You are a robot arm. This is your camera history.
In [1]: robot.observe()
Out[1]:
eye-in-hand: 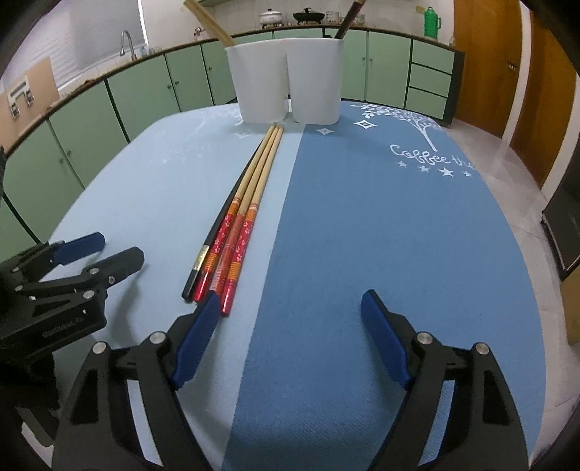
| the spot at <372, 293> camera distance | 108 mm |
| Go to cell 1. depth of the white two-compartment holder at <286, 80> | 235 mm |
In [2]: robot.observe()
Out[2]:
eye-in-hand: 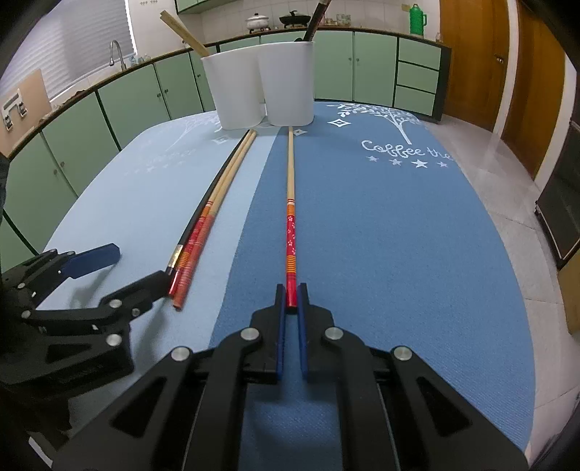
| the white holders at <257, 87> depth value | 247 mm |
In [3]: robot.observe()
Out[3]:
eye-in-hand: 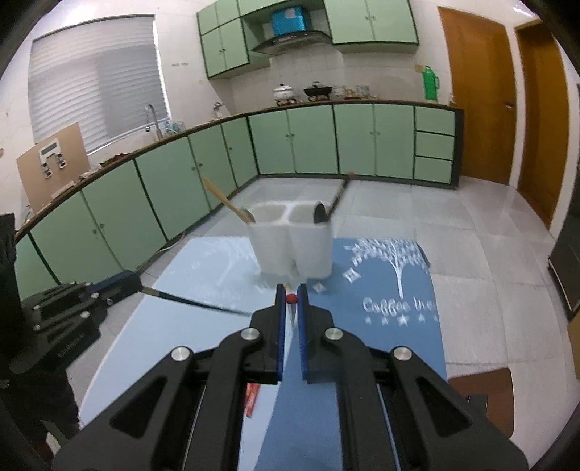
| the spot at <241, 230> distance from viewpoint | 1607 mm |
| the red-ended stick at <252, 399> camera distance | 230 mm |
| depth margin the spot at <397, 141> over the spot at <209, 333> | 1336 mm |
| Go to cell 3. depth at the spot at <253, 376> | 65 mm |
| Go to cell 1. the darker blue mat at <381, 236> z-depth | 148 mm |
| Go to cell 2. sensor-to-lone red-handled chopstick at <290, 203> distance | 174 mm |
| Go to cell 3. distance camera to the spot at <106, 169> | 973 mm |
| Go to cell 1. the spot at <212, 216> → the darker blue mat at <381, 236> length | 130 mm |
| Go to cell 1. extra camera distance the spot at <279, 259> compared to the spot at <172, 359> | 82 mm |
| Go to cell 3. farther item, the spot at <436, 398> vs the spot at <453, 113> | the spot at <453, 113> |
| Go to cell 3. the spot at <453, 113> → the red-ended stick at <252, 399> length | 2140 mm |
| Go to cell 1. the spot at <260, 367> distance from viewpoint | 100 mm |
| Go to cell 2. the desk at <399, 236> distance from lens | 148 mm |
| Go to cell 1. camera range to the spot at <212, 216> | 172 mm |
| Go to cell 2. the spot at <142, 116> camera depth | 1122 mm |
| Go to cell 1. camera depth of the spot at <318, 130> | 257 mm |
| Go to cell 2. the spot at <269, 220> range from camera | 168 mm |
